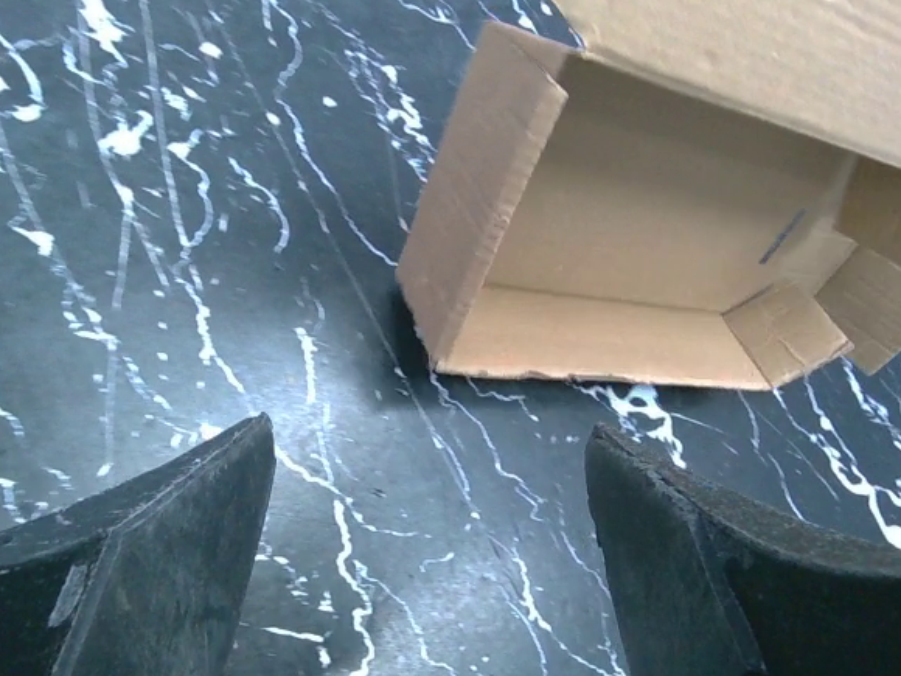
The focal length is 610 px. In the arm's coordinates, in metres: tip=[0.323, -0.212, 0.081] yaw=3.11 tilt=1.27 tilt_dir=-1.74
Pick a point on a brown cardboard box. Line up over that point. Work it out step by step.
Brown cardboard box: pixel (633, 205)
Spot straight below the gripper: (344, 482)
Error right in the image ~ 0.092 m
Error up in the image ~ 0.105 m
Image right, in the arm's axes = (cos(yaw), sin(yaw)) = (cos(3.11), sin(3.11)) = (-1.000, 0.032)
Image up, in the arm's axes = (-sin(yaw), cos(yaw)) = (-0.032, -1.000)
Move = error right * image right + error up * image up = 0.092 * (-1.000, 0.032) + 0.105 * (-0.032, -1.000) = (-0.095, -0.102) m
New position = tip + move = (0.323, -0.212) + (-0.095, -0.102) = (0.228, -0.314) m
Length of the move = sqrt((-0.095)**2 + (-0.102)**2) = 0.139 m
Lined up before moving (within 0.02 m)? 0.139 >= 0.02, so no
